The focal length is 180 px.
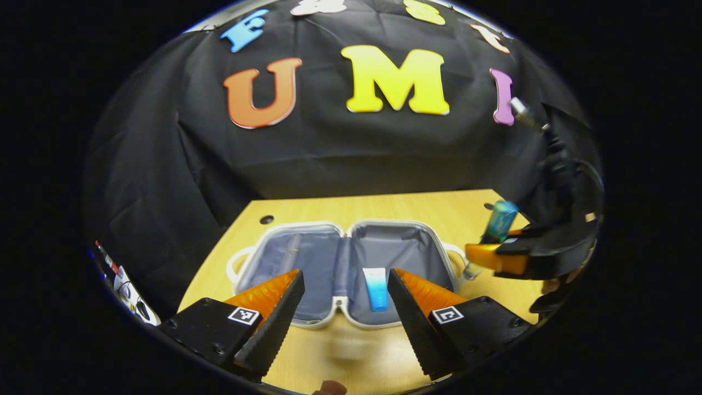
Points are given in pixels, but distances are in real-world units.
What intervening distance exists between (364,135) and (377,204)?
26.7 cm

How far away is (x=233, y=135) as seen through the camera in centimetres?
50.3

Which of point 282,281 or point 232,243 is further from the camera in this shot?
point 232,243

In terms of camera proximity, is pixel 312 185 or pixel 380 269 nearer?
pixel 380 269

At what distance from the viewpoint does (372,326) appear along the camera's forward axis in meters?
0.207

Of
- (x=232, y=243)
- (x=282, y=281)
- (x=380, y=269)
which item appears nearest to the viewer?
(x=282, y=281)

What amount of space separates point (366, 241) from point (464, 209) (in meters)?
0.395

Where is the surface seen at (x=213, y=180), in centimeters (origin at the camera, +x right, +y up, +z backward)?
(-58.2, 8.1, -57.0)

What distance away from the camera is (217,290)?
0.266 meters

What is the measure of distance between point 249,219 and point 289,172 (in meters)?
0.241

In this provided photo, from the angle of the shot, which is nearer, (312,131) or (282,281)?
(282,281)

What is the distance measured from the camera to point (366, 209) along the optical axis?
22.78 inches

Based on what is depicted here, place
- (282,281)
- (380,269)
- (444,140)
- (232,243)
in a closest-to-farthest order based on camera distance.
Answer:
1. (282,281)
2. (380,269)
3. (232,243)
4. (444,140)

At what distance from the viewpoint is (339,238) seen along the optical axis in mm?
374

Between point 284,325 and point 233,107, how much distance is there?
71.4cm

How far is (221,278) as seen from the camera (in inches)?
11.87

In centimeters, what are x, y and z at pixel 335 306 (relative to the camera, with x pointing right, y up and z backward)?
(-2.3, -19.2, -22.3)

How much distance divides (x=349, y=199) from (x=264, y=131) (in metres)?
0.413

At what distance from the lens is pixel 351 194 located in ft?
2.109

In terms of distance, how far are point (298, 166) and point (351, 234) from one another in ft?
1.150

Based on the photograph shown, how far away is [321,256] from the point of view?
1.114 feet

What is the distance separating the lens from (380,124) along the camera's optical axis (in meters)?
0.503

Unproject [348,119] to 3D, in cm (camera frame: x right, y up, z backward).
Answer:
(-0.7, 27.6, -49.8)
